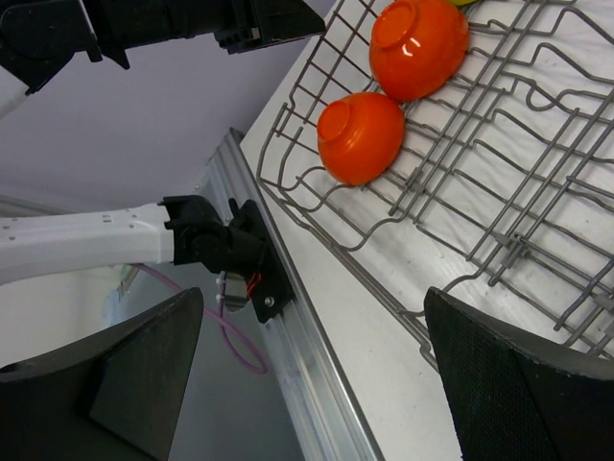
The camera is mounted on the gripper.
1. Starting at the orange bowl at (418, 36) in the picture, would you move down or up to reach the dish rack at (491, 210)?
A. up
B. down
B
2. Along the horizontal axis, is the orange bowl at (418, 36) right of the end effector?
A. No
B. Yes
B
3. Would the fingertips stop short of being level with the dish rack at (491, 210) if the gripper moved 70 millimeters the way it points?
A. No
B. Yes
B
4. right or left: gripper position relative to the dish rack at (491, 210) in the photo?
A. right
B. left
B
